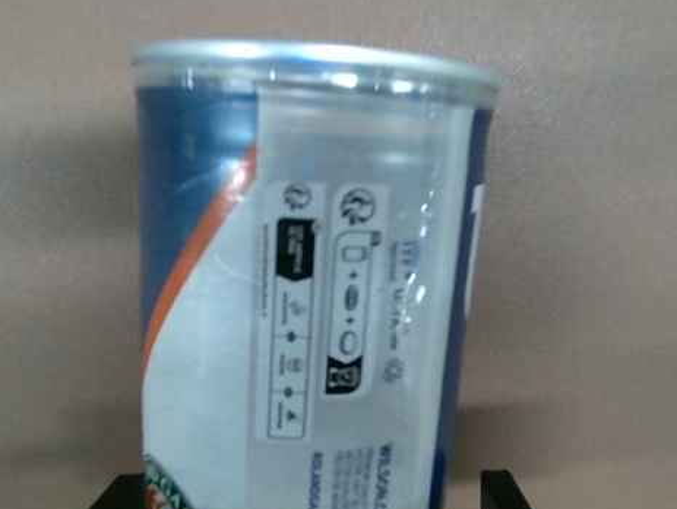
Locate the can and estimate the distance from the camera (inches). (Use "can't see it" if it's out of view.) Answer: (306, 288), 3.7 inches
